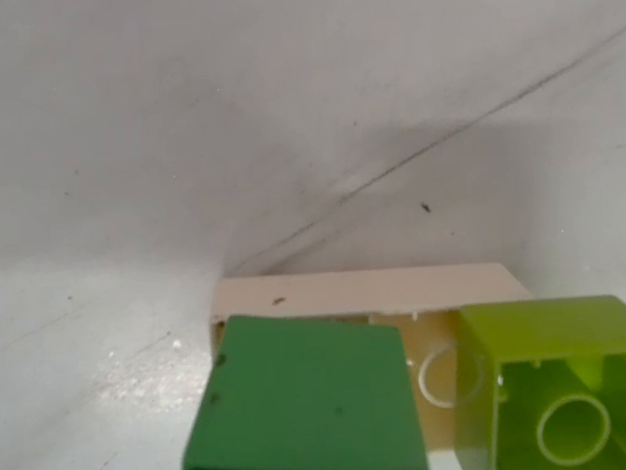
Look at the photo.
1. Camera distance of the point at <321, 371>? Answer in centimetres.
9.7 centimetres
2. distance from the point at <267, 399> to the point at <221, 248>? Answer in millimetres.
52 millimetres
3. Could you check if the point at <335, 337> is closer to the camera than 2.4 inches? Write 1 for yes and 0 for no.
0
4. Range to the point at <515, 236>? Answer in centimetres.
14.1 centimetres
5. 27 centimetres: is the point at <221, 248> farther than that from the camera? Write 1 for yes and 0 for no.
0
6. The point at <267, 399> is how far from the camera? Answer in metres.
0.090 metres
